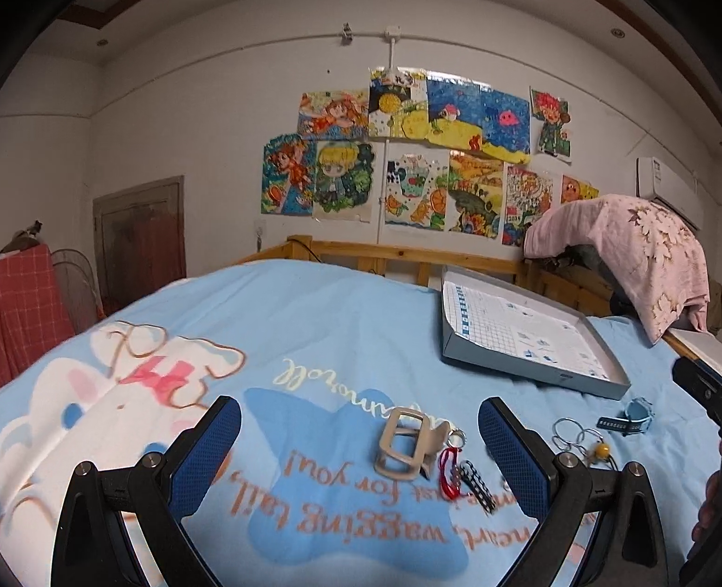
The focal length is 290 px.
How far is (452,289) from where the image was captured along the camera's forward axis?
0.51 metres

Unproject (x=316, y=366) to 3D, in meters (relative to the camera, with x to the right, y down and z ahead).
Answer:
(-0.043, 0.070, 0.267)

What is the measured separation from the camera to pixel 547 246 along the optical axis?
37.01 inches

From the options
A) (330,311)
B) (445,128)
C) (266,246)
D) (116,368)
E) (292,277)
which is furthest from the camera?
(266,246)

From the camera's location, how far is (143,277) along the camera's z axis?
1.39m

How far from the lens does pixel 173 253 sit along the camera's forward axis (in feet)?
4.37

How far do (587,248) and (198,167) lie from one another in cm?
168.6

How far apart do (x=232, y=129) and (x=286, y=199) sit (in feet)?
1.58

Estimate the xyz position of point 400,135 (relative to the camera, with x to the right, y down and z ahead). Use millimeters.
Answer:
(168, -685, 1098)

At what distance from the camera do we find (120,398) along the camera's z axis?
0.16 m

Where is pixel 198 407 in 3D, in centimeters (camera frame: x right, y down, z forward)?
(-12.4, 8.4, 17.9)

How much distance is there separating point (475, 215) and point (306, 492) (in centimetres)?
124.8

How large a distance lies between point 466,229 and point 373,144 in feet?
1.80

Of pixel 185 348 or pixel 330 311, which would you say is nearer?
pixel 185 348

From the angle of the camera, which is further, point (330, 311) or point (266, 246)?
point (266, 246)

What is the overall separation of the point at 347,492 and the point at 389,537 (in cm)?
4.7

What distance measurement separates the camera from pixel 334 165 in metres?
1.16

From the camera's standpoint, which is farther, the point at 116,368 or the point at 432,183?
the point at 432,183

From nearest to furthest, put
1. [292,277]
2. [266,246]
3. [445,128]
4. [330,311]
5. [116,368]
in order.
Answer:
1. [116,368]
2. [330,311]
3. [292,277]
4. [445,128]
5. [266,246]

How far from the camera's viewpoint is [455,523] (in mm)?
147

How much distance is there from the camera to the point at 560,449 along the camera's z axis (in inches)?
8.64

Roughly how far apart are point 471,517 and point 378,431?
0.11 m

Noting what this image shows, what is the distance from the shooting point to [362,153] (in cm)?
113.5
